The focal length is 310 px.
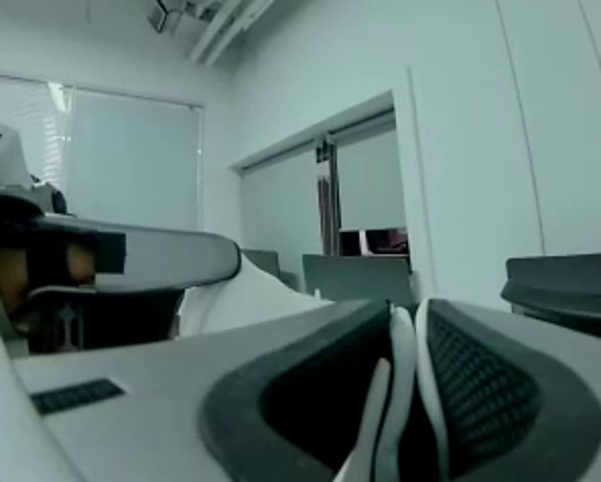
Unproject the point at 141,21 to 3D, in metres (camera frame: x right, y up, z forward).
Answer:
(-1.790, 2.011, 2.656)

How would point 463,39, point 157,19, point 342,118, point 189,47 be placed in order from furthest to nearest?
point 189,47
point 157,19
point 342,118
point 463,39

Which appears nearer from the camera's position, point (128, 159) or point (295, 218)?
point (295, 218)

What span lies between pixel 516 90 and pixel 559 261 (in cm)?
59.7

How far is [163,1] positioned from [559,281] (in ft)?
11.601

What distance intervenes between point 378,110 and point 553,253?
111.6cm

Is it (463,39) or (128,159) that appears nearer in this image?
(463,39)

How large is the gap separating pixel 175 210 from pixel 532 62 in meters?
3.057

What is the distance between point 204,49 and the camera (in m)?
2.632

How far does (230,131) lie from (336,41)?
69.70 inches

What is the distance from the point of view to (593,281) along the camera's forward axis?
0.594 m

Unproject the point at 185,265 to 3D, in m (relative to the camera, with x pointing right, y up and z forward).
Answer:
(-0.057, -0.013, 0.164)

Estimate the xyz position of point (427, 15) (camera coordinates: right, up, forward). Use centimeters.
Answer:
(49.6, 97.3, 101.0)

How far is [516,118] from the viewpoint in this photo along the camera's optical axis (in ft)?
2.576

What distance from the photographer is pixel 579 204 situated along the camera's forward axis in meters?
0.667

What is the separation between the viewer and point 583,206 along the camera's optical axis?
658 mm

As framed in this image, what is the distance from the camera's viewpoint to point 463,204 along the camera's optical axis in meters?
1.031

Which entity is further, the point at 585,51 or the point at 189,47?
the point at 189,47

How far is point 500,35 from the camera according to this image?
2.482 feet

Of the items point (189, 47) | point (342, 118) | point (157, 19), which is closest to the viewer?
point (342, 118)

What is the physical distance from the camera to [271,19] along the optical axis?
230.7cm

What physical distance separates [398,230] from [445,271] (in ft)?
1.398

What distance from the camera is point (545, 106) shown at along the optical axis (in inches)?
27.22
